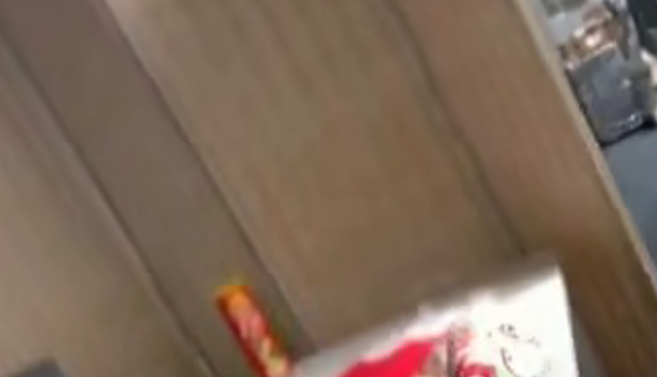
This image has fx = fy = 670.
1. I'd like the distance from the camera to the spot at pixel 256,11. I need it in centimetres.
137.8
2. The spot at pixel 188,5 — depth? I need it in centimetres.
137.3
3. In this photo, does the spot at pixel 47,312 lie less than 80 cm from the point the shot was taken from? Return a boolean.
false
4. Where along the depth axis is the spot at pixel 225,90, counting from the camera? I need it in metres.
1.404
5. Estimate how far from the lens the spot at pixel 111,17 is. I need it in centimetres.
136.6
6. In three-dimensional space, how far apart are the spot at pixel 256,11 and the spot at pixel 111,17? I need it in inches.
10.3
